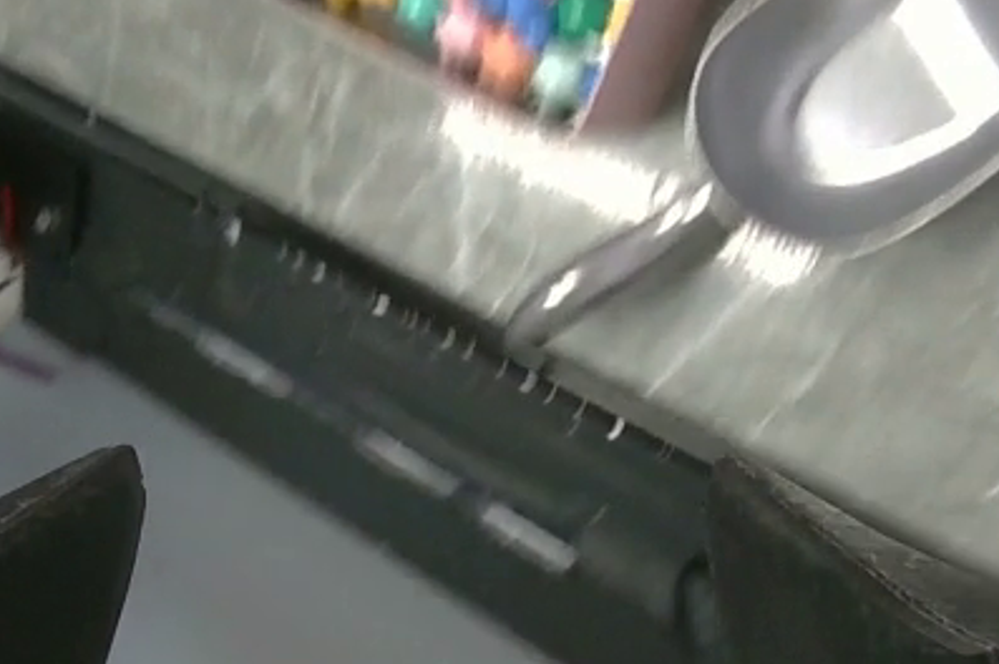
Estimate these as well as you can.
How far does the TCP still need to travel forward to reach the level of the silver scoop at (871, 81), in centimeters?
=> The forward distance from the fingertips along the gripper's pointing direction to the silver scoop at (871, 81) is 18.0 cm.
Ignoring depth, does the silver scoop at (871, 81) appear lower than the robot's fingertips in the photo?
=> No.
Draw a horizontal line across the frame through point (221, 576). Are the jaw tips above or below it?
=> In the frame, the jaw tips are above point (221, 576).
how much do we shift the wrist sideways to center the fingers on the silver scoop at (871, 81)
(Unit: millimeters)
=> The TCP must translate sideways to align with the silver scoop at (871, 81), by 134 mm to the right.
